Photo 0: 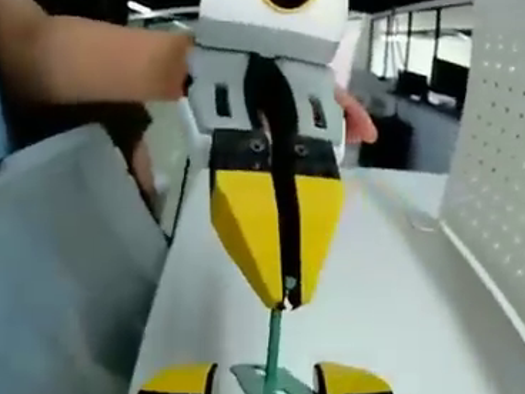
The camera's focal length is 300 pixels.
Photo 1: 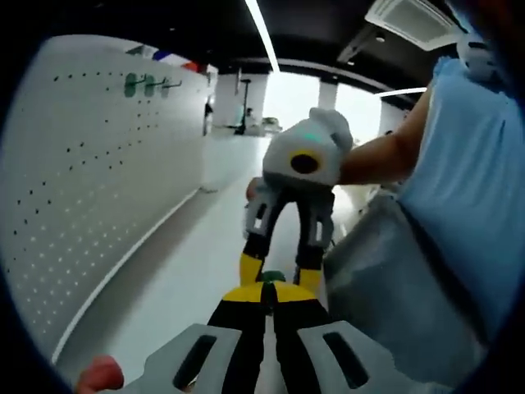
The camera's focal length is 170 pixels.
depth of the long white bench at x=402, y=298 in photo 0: 0.279 m.
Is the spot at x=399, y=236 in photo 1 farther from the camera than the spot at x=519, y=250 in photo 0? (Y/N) N.
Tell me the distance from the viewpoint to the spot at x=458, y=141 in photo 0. 0.366 m.
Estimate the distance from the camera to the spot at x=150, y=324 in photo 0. 0.244 m.
